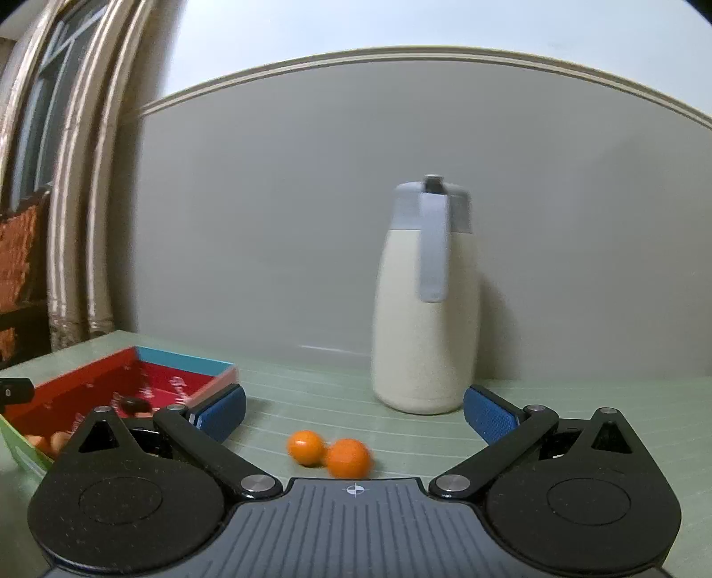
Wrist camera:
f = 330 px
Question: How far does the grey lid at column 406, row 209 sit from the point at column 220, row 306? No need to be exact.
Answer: 41 cm.

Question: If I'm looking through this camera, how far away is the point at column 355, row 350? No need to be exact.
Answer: 55 cm.

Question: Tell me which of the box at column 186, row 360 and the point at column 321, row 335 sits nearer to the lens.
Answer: The box at column 186, row 360.

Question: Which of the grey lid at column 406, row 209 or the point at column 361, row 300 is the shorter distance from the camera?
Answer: The grey lid at column 406, row 209.

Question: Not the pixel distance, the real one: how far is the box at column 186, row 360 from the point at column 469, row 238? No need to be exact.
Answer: 37 cm.

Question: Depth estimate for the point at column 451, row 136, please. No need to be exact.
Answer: 46 cm.

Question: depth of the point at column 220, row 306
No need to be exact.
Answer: 60 cm.

